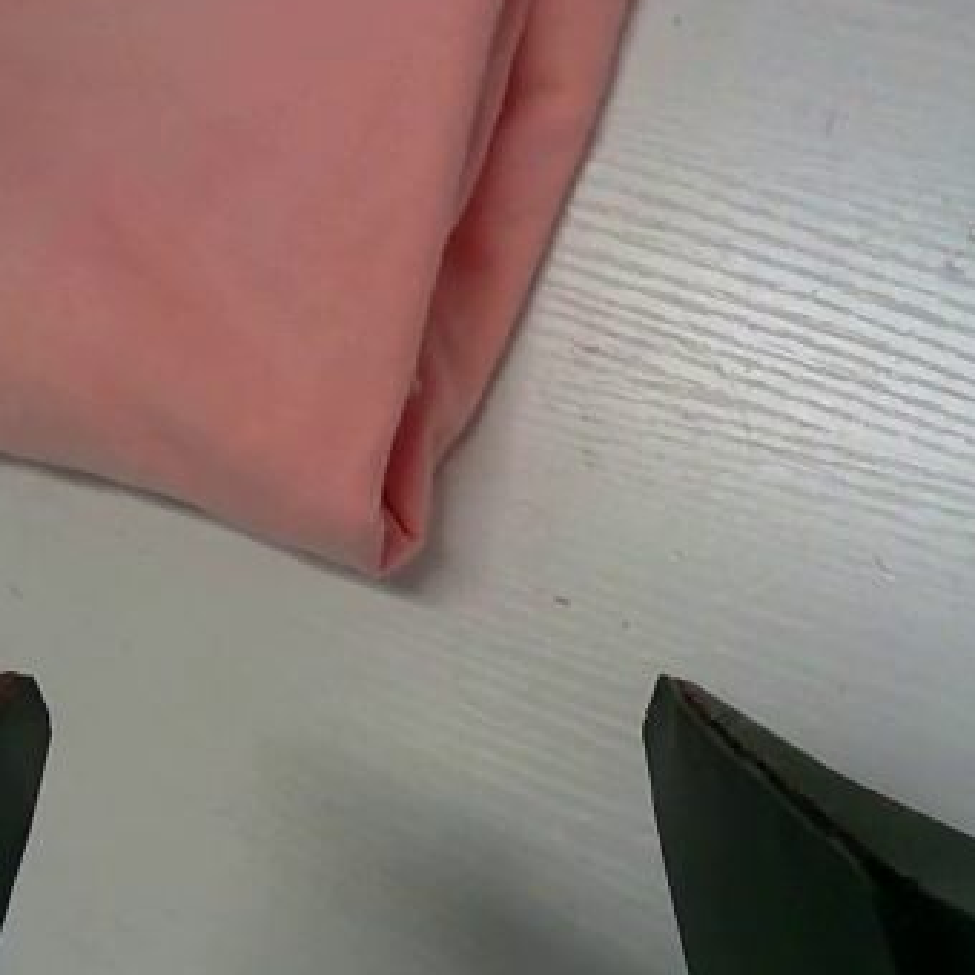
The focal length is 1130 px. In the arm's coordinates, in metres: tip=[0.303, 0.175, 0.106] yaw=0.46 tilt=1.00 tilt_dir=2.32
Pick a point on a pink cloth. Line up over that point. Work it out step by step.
Pink cloth: pixel (190, 227)
Spot straight below the gripper: (544, 683)
Error right in the picture ≈ -0.064 m
Error up in the picture ≈ 0.093 m
Picture right, in the arm's axes = (cos(yaw), sin(yaw)) = (cos(0.46), sin(0.46)) = (0.896, 0.444)
Picture up, in the arm's axes = (-sin(yaw), cos(yaw)) = (-0.444, 0.896)
Move = error right * picture right + error up * picture up = -0.064 * (0.896, 0.444) + 0.093 * (-0.444, 0.896) = (-0.099, 0.055) m
Target = tip + move = (0.303, 0.175) + (-0.099, 0.055) = (0.204, 0.230) m
Length of the move = sqrt((-0.099)^2 + 0.055^2) = 0.113 m
Lined up to begin with (within 0.02 m)? 0.113 >= 0.02, so no
